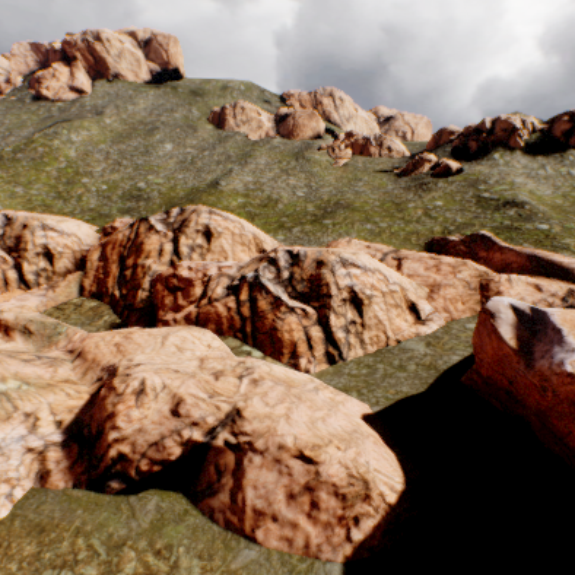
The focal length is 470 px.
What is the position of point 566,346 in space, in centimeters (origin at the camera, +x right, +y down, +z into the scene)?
(977, 208, 1564)

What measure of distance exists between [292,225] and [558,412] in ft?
145

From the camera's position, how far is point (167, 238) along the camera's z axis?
40799 millimetres

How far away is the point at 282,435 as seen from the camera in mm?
18138

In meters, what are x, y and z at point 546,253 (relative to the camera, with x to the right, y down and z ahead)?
(22.07, -2.81, 39.15)

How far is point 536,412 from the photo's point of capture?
1776 cm

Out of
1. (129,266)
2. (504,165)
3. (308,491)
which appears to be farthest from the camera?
(504,165)

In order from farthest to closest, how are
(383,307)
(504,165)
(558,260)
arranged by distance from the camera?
(504,165) → (558,260) → (383,307)

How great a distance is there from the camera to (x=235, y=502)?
17214 millimetres

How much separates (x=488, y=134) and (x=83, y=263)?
60.4m

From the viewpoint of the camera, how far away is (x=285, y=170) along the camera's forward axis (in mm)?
79456

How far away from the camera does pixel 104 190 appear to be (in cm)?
7494

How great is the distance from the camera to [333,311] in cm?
2897

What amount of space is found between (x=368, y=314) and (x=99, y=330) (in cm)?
1984

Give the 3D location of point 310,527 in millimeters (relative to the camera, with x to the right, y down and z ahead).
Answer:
(806, 8580, 15740)

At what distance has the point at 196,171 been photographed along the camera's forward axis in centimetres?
8020

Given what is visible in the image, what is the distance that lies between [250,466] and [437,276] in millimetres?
22861

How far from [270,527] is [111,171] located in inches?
2969

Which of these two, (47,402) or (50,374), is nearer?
(47,402)

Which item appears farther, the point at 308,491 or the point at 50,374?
the point at 50,374

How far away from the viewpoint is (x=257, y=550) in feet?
51.6

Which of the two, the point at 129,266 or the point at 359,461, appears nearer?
the point at 359,461

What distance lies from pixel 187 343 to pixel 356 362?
10151 millimetres
